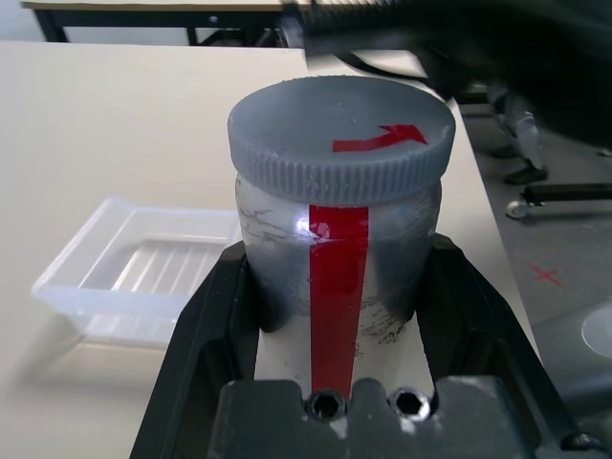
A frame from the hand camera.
At what distance from the camera does the capped bottle at (335, 239) appear, in inches?
3.0 inches or so.
Determine whether the spot at pixel (136, 350) is positioned at a distance of less than 20 inches from the camera. (Y/N)
Y.
How far is the spot at pixel (274, 180) from where the picture was taken, in inches?
Around 2.9 inches.
Tell me the distance between the camera and the spot at pixel (354, 106). Answer in inches.
3.4 inches.
Is distance camera to the spot at pixel (551, 421) smaller than 4 inches? (Y/N)
Y.
Report the depth value at the spot at pixel (469, 435). Answer in inches.
Around 2.2 inches.
From this vantage point, how far off is the spot at pixel (432, 404), in inches?
Depth: 2.4 inches.
